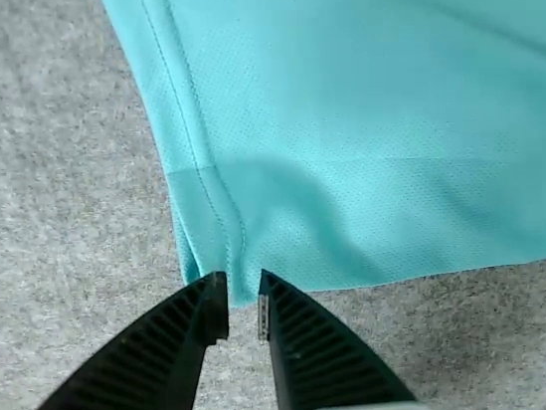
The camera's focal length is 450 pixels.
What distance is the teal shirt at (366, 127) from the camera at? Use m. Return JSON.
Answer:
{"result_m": 0.181}
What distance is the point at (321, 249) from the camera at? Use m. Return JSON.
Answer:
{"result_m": 0.193}
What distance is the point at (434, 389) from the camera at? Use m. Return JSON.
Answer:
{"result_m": 0.249}
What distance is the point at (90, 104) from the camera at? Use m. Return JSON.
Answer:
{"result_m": 0.172}
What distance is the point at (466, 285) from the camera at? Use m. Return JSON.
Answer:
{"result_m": 0.220}
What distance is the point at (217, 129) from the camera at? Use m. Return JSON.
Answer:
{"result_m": 0.178}
